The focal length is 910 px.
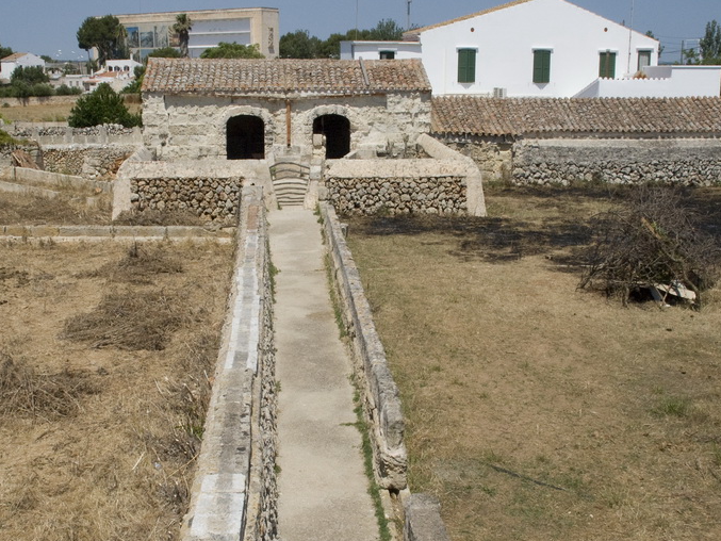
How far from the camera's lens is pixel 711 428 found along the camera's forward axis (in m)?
8.22

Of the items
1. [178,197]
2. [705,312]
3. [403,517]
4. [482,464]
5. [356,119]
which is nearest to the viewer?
[403,517]

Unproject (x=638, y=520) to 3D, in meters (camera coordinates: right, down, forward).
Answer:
(2.00, 1.80, 6.60)

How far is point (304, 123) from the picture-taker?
25.4 metres

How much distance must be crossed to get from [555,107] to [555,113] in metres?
0.46

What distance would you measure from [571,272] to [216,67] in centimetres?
1513

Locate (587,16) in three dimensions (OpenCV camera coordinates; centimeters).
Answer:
(1067, -1195, 4374)

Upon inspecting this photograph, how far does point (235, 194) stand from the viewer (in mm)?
18977

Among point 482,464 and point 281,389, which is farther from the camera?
point 281,389

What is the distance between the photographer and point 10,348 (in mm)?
10715

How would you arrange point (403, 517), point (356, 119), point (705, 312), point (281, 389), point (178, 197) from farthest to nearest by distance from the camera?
1. point (356, 119)
2. point (178, 197)
3. point (705, 312)
4. point (281, 389)
5. point (403, 517)

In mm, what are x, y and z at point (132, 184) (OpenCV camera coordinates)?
(-4769, -1793, 19040)

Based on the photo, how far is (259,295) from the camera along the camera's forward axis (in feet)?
32.2

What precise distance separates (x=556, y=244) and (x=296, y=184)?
18.1 ft

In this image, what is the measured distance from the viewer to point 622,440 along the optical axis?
7.98m

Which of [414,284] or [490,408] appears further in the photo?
[414,284]

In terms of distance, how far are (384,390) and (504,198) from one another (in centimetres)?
1646

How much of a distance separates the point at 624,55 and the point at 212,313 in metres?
37.4

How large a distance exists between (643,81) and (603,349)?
28856mm

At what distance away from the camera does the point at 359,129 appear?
85.0 ft

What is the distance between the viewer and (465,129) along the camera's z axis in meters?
26.6

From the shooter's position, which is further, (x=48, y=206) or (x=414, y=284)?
(x=48, y=206)

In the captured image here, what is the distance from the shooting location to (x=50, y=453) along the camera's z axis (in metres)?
7.79
